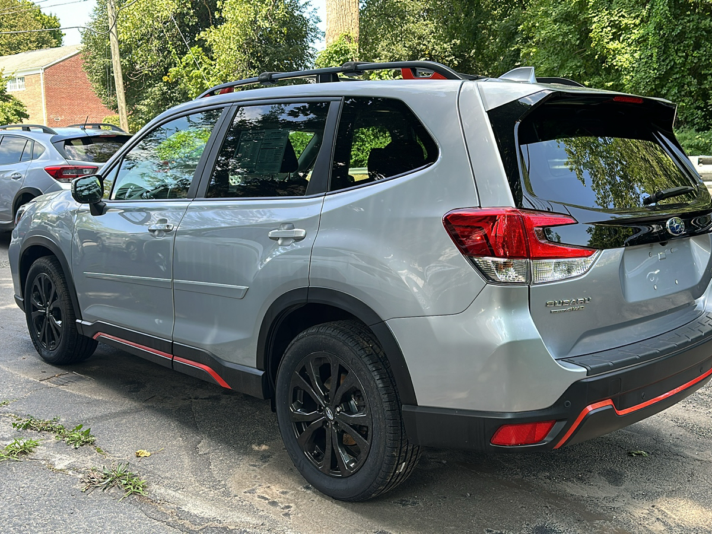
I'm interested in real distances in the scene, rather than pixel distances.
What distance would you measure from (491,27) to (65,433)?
2943 centimetres

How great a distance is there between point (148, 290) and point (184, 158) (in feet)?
2.53

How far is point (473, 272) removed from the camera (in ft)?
8.95

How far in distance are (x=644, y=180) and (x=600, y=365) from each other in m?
0.91

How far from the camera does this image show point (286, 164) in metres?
3.57

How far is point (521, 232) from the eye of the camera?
8.83 feet

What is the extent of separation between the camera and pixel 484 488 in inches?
136

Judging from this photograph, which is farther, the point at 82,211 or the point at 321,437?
the point at 82,211

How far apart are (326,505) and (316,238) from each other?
1.17 metres

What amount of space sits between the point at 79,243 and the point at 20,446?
1422 mm

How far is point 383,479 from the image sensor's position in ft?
10.1

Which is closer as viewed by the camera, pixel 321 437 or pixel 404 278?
pixel 404 278

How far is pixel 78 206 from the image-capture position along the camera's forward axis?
4891 mm

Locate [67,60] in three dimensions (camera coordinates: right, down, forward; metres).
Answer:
(-19.87, -14.20, 51.99)

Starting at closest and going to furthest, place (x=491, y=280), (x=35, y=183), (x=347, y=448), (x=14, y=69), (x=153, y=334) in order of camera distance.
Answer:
(x=491, y=280) < (x=347, y=448) < (x=153, y=334) < (x=35, y=183) < (x=14, y=69)

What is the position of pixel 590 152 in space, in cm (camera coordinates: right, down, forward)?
(96, -47, 308)

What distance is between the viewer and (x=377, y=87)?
3253 millimetres

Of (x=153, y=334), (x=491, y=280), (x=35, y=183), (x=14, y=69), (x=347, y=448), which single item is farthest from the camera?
(x=14, y=69)

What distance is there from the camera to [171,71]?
24240 mm

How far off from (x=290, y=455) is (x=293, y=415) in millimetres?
219

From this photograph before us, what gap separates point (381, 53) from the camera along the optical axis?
108 ft

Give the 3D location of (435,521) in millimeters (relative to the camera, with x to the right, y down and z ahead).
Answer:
(330, 1059, 3132)

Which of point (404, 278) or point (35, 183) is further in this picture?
point (35, 183)
